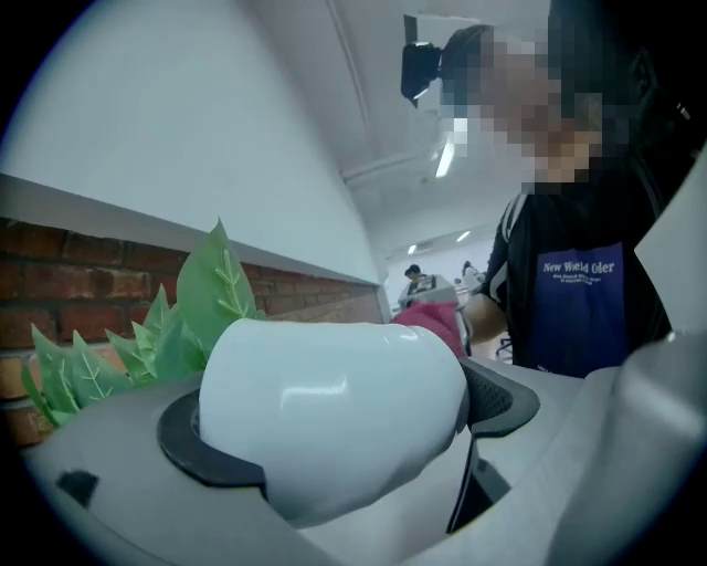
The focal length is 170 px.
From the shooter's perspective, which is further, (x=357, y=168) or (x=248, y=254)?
(x=357, y=168)

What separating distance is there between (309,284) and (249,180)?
0.55 metres

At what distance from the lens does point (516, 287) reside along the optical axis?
8.87 inches

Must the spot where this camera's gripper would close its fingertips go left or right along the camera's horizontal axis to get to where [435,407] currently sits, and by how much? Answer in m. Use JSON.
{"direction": "right", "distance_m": 0.020}

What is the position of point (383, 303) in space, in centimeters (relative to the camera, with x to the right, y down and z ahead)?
(44.2, 39.8, 314.8)

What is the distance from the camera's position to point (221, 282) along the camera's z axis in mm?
75

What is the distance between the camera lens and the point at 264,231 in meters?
0.36

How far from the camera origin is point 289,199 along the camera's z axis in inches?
20.57

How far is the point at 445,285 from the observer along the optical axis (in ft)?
0.79

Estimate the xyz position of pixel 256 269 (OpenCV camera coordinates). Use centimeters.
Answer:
(-33.5, -4.3, 48.9)

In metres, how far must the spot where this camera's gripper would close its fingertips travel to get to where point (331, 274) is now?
0.78

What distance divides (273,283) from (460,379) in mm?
607

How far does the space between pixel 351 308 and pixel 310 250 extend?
2.921 ft

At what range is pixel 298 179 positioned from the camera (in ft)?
2.05

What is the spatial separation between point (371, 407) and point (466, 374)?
0.159 ft

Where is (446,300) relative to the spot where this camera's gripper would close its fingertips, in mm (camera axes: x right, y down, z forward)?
(123, -27, 128)

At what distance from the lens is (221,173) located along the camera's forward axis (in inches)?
9.62

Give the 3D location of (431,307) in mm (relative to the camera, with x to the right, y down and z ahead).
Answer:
(68, 25, 154)

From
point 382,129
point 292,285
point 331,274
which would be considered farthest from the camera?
point 382,129

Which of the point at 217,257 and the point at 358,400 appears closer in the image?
the point at 358,400

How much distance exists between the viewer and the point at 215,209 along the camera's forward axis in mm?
231

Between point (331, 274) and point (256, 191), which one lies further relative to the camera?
point (331, 274)

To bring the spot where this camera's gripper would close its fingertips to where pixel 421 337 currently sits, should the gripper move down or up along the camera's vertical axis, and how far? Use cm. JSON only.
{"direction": "up", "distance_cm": 2.9}

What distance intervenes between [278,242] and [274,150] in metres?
0.37

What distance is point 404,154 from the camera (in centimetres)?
175.3

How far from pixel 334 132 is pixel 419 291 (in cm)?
222.1

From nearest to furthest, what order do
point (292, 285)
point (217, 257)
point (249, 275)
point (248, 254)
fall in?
point (217, 257) < point (248, 254) < point (249, 275) < point (292, 285)
